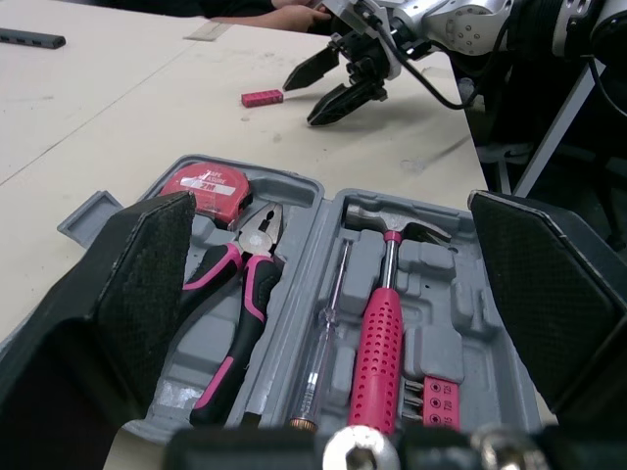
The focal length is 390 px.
In this image, which is closer: pixel column 310, row 343 or pixel column 268, row 176? Tell me briefly.
Pixel column 310, row 343.
i need the depth for pixel column 256, row 59
Tell me briefly.
About 562 mm.
Camera distance of pixel column 221, row 400? Tell me briefly.
Estimated at 167 mm.
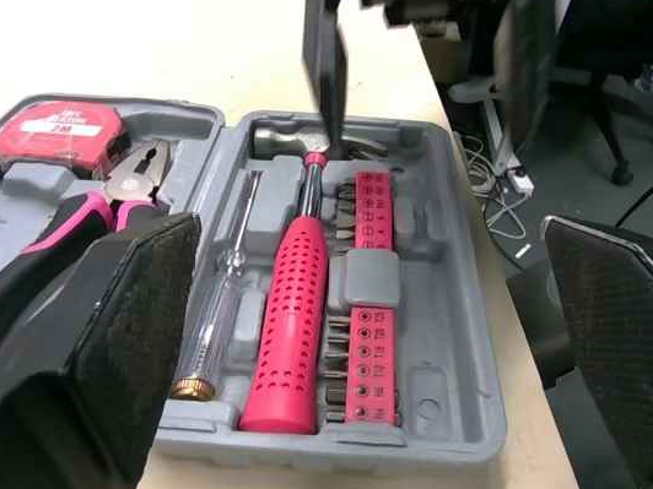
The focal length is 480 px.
In this image, which is closer: pixel column 347, row 331 or pixel column 68, row 297? Tell me briefly.
Pixel column 68, row 297.
i need the depth for pixel column 410, row 144
Tell me briefly.
About 275 mm.
Camera distance of pixel column 92, row 452? Tell me briefly.
Estimated at 62 mm.
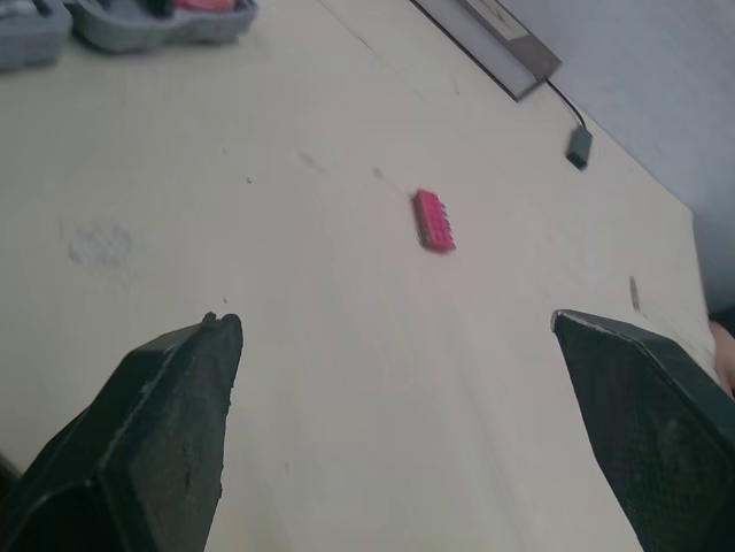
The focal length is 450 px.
In this image, which is closer: pixel column 677, row 414 or pixel column 29, row 56? Tell me briefly.
Pixel column 677, row 414.
i need the depth for pixel column 626, row 330
Tell me briefly.
About 76 mm.
Camera distance of pixel column 198, row 342? Tell me briefly.
Estimated at 76 mm.
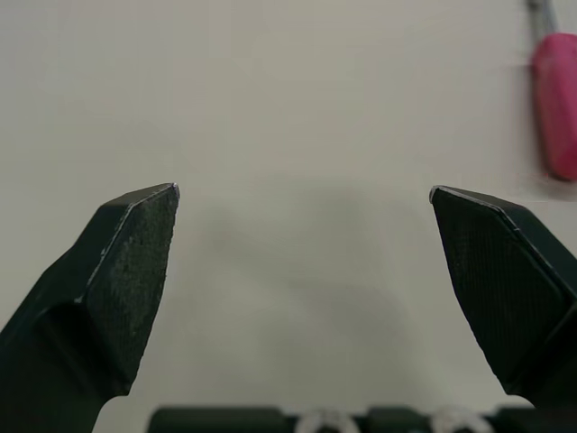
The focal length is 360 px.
i need the depth for pixel column 105, row 400
Tell me briefly.
About 65 mm.
Camera distance of pixel column 77, row 308? Tell me briefly.
Estimated at 54 mm.
